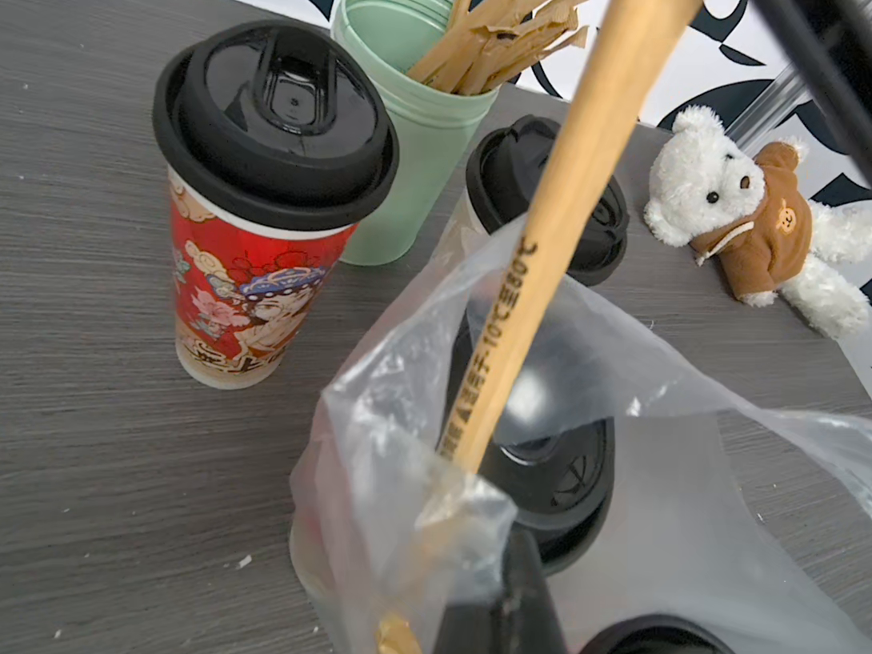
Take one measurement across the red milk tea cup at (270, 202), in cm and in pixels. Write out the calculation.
Real size ≈ 8.3 cm
Opposite edges: (170, 213), (387, 190)
Size in pixels = √((387 - 170)² + (213 - 190)²) = 218 px
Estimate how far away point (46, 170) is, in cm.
32.5
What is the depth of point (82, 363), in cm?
27.9
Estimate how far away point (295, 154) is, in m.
0.18
